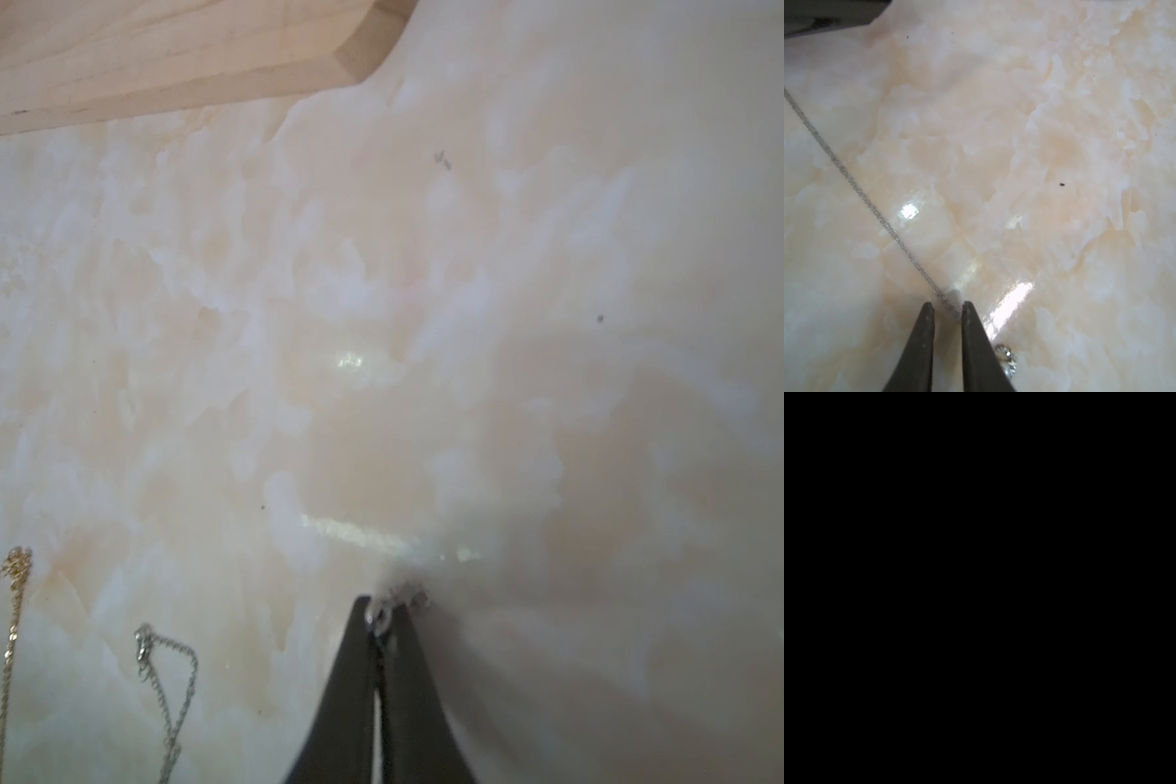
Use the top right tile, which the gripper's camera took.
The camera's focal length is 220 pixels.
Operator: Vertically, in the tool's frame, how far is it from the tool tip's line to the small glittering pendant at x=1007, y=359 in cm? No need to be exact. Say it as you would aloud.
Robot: Down: two centimetres
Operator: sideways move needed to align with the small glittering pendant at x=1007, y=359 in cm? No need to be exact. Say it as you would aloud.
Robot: Right: three centimetres
